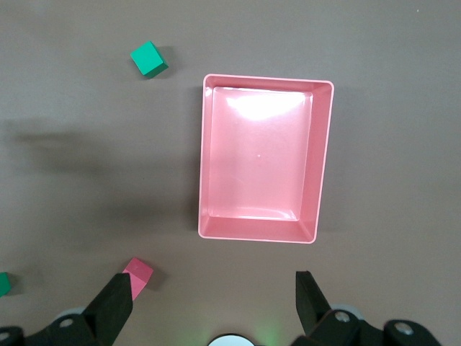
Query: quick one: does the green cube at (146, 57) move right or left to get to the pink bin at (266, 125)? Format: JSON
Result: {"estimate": "right"}
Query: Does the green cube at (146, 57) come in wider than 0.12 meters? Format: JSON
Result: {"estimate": false}
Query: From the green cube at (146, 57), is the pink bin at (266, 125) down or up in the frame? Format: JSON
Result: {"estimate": "down"}
